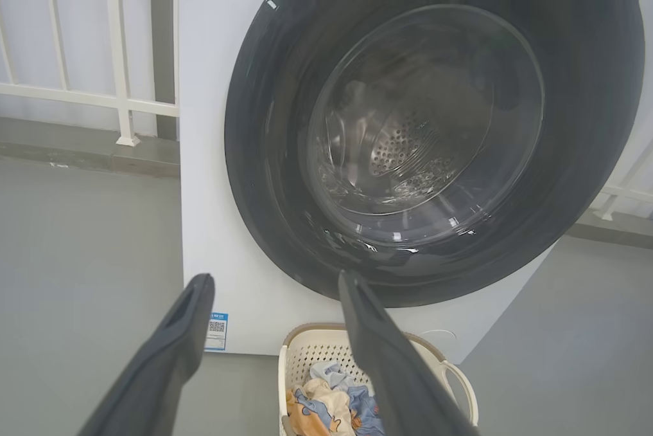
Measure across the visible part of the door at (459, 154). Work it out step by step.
Physical size: about 46.4 cm
Opposite edges: (225, 154), (620, 154)
Size in the image = 620 - 225 = 395 px
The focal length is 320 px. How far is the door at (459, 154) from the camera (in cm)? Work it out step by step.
Distance from the camera = focal length * physical size / size in the image = 320 * 46.4 / 395 = 37.6 cm
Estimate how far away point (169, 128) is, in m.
1.097
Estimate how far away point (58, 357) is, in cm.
54.8
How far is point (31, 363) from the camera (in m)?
0.528
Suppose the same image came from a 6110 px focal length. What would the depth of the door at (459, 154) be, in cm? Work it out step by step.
Distance from the camera = focal length * physical size / size in the image = 6110 * 46.4 / 395 = 717.7 cm
